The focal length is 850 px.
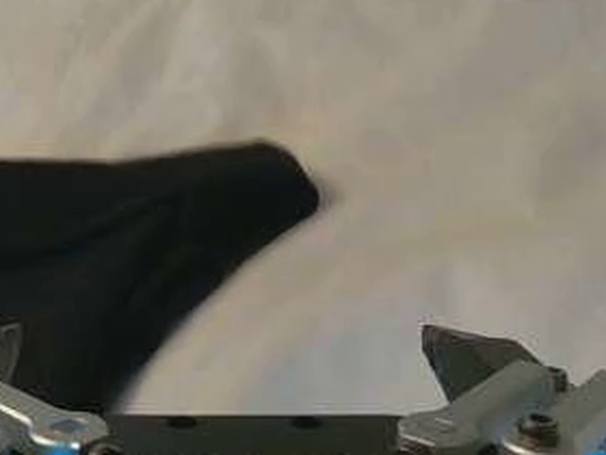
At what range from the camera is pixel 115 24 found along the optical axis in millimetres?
625

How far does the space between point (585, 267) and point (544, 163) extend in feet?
0.235

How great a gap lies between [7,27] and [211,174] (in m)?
0.349

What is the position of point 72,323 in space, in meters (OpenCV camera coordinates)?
(-0.099, 0.041, 0.358)

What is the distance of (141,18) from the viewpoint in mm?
623

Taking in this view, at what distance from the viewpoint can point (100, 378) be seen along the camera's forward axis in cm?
34.2

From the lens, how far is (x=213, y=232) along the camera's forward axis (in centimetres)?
39.8

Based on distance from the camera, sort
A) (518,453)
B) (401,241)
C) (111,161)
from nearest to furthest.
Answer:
(518,453)
(401,241)
(111,161)

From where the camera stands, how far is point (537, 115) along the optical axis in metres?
0.438

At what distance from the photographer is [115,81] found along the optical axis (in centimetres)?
55.6

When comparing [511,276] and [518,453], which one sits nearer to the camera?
[518,453]

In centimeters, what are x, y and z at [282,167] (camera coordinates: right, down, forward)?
(-1.1, -3.0, 41.5)

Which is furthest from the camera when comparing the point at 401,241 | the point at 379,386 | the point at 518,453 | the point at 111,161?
the point at 111,161

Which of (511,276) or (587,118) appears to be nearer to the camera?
(511,276)

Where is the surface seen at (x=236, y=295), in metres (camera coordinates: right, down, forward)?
(-0.029, 0.029, 0.371)

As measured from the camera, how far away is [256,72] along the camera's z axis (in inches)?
20.73

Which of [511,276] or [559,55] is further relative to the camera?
[559,55]

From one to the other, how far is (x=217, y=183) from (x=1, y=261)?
121 mm

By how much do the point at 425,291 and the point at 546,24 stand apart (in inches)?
8.94

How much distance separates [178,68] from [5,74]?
0.139 meters

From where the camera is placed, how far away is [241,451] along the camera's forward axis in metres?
0.143

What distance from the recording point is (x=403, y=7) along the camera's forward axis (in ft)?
1.816

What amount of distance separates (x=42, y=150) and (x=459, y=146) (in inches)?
9.70
